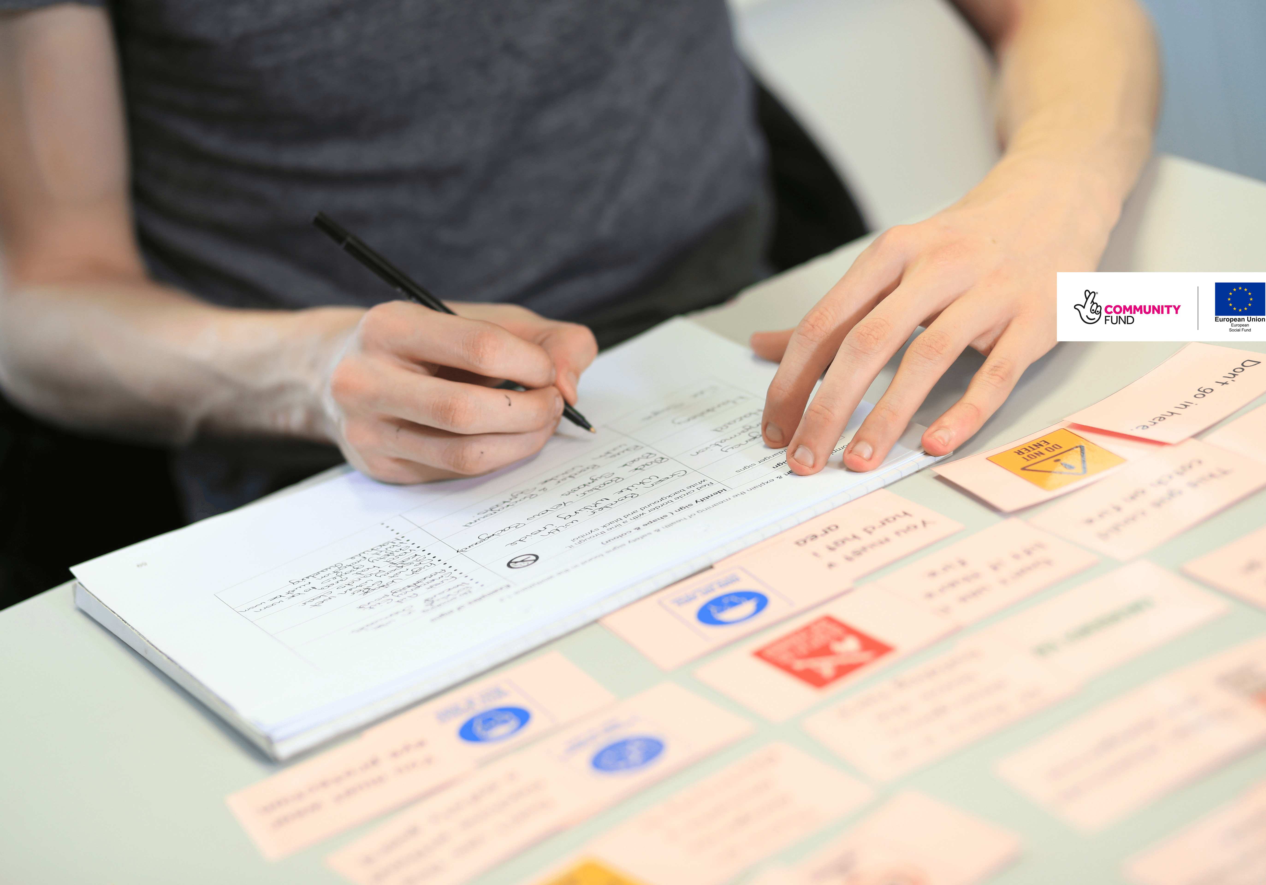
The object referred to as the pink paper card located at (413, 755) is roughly 0.114 metres long.
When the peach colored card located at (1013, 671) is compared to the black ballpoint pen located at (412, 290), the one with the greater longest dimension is the black ballpoint pen.
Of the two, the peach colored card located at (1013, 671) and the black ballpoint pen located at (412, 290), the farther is the black ballpoint pen.
